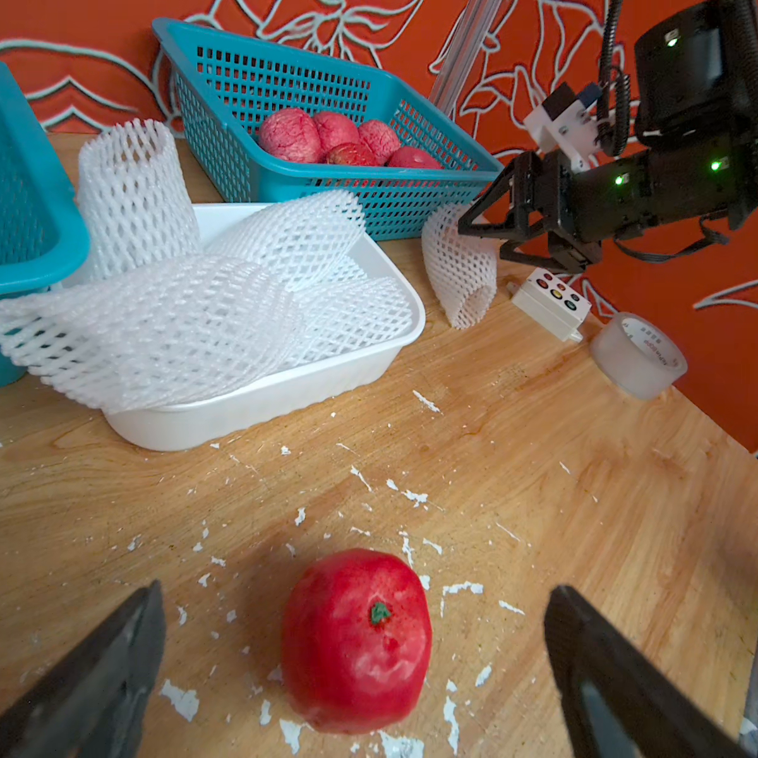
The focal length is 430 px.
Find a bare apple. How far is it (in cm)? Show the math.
Position in the image: (359, 642)
Edge pixels: (281, 640), (432, 642)
Span in the image = √((432 - 281)² + (642 - 640)²) = 151 px
True span ≈ 6.5 cm
Depth = focal length × true span / span in the image = 430 × 6.5 / 151 = 18.5 cm
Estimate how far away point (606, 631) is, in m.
0.078
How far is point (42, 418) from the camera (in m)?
0.250
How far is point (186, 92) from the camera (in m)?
0.418
